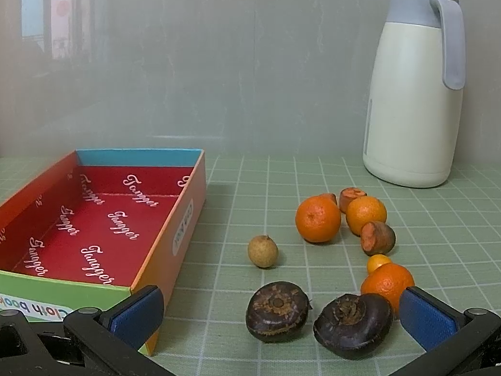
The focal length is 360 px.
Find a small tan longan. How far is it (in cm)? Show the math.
Pixel: (263, 252)
Opposite edges: (263, 235), (263, 268)
Size in pixels = 268 - 235 = 33 px
True size ~ 2.7 cm
Depth = focal length * true size / size in pixels = 360 * 2.7 / 33 = 29.5 cm
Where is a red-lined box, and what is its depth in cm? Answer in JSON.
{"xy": [19, 294], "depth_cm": 17.7}
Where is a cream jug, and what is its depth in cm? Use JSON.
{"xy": [413, 87], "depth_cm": 39.6}
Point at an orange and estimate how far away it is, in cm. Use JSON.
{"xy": [387, 284], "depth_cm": 23.1}
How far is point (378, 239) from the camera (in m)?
0.30
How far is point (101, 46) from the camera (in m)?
0.49
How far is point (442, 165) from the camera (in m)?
0.44
